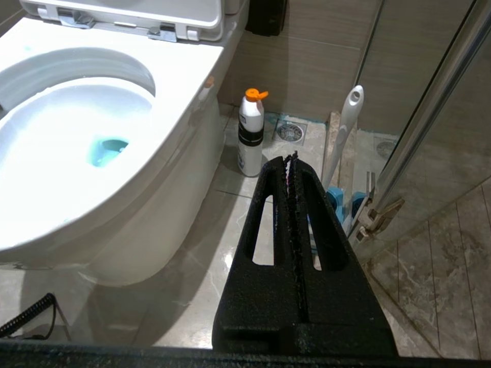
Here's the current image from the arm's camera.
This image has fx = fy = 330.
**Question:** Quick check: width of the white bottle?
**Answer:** 6.4 centimetres

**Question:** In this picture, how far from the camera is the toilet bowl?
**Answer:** 64.7 centimetres

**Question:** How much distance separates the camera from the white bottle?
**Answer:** 82.3 centimetres

